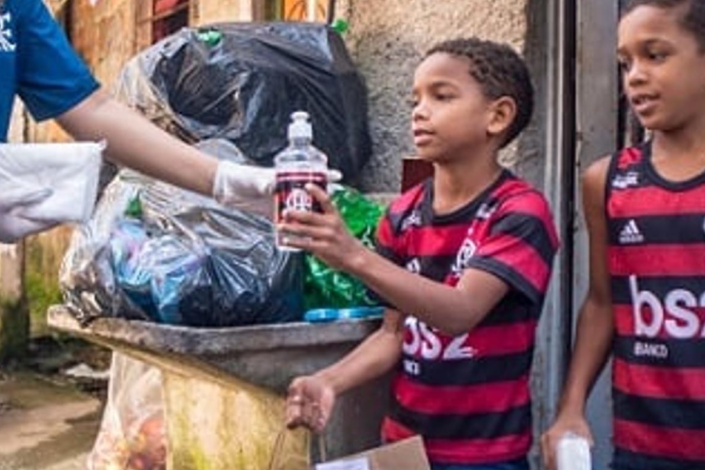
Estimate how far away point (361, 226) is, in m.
3.158
